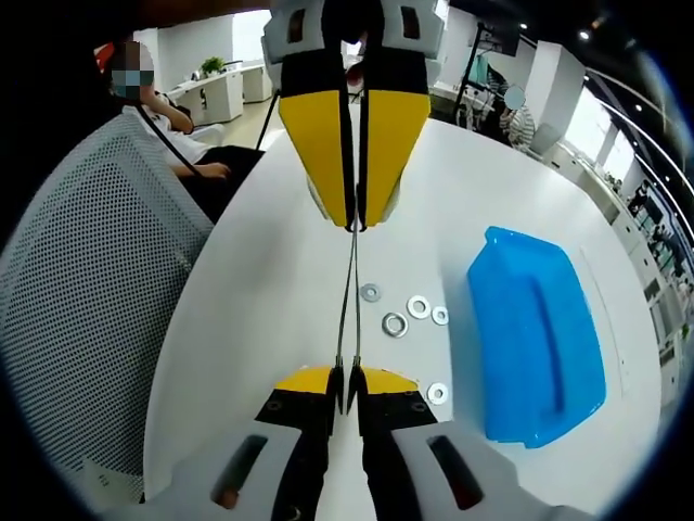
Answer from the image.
**What depth does the camera see the flat silver metal washers at column 393, row 323 at (centimeters)? A rough figure will do. Answer in JSON.**
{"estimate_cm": 16}

**Would you say the point at column 529, row 309 or the point at column 440, row 384 is farther from the camera? Answer in JSON.**
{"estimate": "point at column 529, row 309"}

**Measured from the camera, is the point at column 278, row 243 farther than the point at column 375, row 418? Answer in JSON.**
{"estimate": true}

**Say the depth of the point at column 307, row 375. (in centimeters) A rough figure will do. Answer in JSON.**
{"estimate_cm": 9}

**please estimate depth for the point at column 349, row 236
(in centimeters) A rough figure will do. Answer in JSON.**
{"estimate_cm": 21}

**Is the gap between the camera and the point at column 213, row 381 smaller than 30 centimeters? Answer in JSON.**
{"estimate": true}

